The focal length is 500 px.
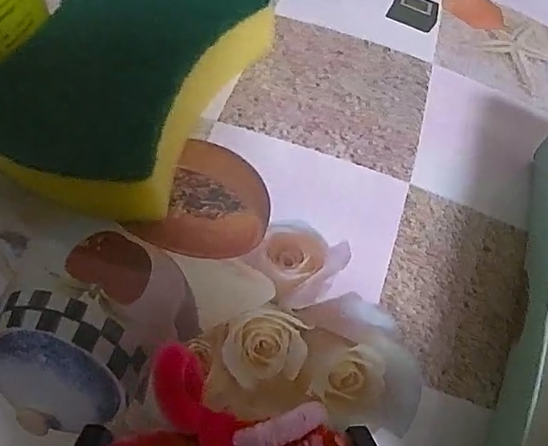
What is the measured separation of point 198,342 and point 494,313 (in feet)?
0.295

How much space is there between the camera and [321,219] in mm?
150

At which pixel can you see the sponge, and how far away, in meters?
(122, 79), 0.136 meters

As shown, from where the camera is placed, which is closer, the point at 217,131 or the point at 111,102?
the point at 111,102

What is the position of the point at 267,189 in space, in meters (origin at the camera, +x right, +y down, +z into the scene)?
(-0.002, -0.010, 0.154)

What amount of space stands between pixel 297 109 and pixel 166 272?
2.84 inches

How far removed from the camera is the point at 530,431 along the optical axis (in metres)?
0.123

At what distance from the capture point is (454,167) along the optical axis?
0.533 feet

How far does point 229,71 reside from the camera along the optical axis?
16.4 cm

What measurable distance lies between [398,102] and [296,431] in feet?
0.396

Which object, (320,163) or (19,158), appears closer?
(19,158)

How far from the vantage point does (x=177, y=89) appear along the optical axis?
0.446 ft

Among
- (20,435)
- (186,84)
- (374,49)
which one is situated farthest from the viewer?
(374,49)

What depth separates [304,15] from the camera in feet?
0.626

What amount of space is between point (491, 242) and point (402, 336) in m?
0.046

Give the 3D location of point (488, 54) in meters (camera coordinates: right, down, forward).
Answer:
(0.092, -0.075, 0.191)

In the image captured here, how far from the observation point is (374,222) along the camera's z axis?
0.496ft

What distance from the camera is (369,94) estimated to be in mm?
173
